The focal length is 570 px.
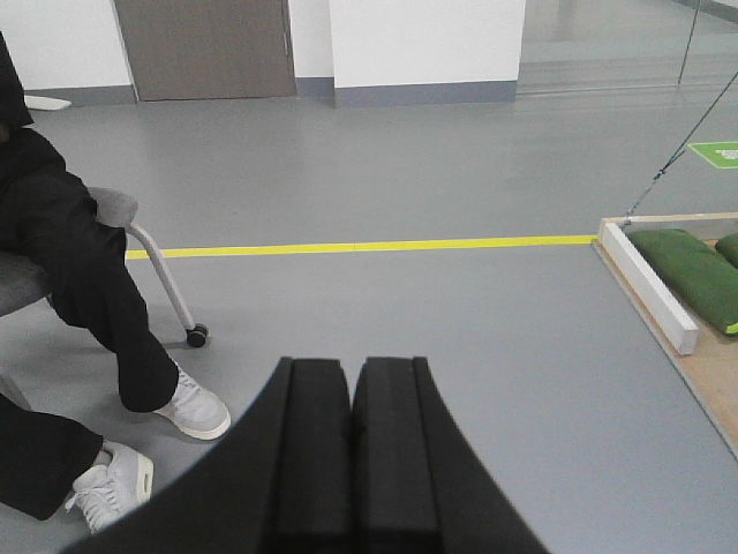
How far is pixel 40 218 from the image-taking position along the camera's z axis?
962 millimetres

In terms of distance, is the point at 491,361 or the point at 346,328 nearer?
the point at 491,361

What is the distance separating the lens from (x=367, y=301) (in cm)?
160.9

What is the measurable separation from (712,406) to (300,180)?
1.602 m

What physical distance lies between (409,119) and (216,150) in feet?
3.160

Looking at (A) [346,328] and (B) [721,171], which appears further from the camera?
(B) [721,171]

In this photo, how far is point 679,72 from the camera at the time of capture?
3.072 m

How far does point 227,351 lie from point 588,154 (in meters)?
1.742

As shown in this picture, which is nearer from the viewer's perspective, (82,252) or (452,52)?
(82,252)

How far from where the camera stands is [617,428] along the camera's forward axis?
1.201 metres

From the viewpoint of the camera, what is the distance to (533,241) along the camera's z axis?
6.036 feet

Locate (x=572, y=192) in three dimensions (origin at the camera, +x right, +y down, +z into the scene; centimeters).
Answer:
(80.2, -22.5, 212.2)

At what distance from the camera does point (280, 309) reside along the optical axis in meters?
1.598

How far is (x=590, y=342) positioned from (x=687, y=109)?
6.394 feet

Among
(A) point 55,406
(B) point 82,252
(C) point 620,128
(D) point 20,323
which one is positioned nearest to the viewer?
(B) point 82,252

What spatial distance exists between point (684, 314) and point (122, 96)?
3.038m

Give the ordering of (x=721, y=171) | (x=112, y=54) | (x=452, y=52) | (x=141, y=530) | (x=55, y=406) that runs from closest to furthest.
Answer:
(x=141, y=530)
(x=55, y=406)
(x=721, y=171)
(x=452, y=52)
(x=112, y=54)

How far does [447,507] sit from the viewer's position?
0.280ft

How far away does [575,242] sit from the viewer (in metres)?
1.819

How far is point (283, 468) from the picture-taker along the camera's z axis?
9.6 cm

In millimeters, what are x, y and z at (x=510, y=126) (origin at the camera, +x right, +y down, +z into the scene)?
(729, -598, 2707)

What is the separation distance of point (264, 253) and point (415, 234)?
50.5cm

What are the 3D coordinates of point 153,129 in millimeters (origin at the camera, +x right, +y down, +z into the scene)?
(-1030, -627, 2920)
